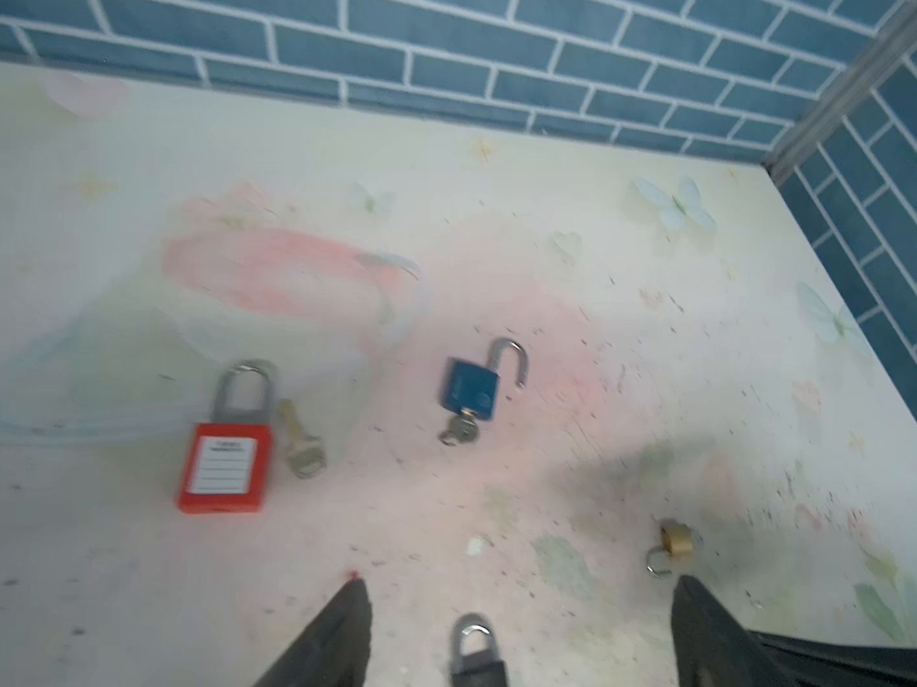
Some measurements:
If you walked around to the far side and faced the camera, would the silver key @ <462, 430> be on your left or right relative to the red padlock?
left
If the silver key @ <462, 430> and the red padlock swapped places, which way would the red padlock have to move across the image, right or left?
right
